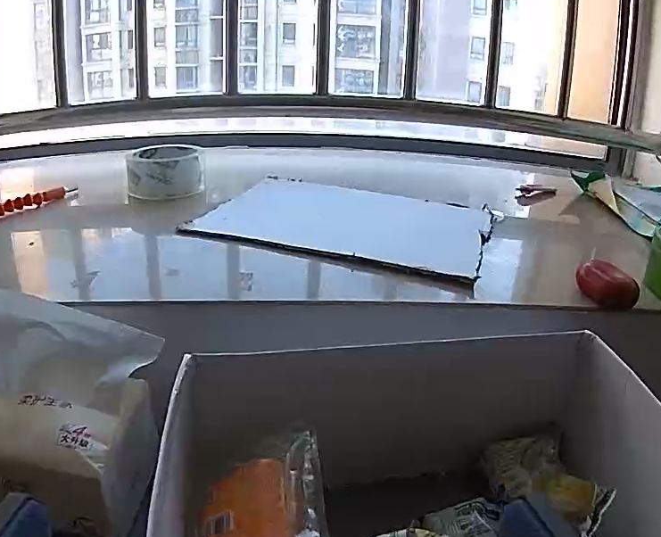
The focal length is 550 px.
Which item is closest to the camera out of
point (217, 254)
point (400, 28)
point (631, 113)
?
point (217, 254)

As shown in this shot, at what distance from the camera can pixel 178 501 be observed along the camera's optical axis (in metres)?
0.253

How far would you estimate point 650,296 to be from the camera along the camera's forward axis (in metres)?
0.450

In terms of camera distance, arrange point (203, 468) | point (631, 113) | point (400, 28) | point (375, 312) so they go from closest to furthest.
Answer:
point (203, 468) < point (375, 312) < point (400, 28) < point (631, 113)

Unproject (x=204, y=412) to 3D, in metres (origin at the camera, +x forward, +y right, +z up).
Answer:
(0.321, -0.077, -0.088)

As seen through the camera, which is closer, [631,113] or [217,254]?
[217,254]

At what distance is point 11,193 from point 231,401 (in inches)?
20.07

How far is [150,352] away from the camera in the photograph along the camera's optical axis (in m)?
0.346

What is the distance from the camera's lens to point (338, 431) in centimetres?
35.1

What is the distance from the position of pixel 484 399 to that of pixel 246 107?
0.543 m

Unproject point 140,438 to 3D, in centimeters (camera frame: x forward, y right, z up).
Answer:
(33.7, -12.6, -11.2)

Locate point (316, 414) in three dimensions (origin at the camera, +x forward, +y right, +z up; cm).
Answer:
(34.1, -0.9, -9.3)

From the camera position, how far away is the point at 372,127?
2.954ft

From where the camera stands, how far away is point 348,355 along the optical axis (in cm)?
33.0

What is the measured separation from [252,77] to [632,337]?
59.3cm

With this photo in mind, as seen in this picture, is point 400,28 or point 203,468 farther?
point 400,28

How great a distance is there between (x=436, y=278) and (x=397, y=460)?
0.149 m

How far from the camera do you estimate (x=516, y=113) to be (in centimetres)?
78.6

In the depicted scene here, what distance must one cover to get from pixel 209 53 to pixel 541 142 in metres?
0.584

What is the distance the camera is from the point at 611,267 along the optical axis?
1.430 ft

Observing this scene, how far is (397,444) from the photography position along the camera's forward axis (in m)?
0.368

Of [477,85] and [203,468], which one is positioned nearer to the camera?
[203,468]

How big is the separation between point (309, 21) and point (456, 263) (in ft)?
1.493
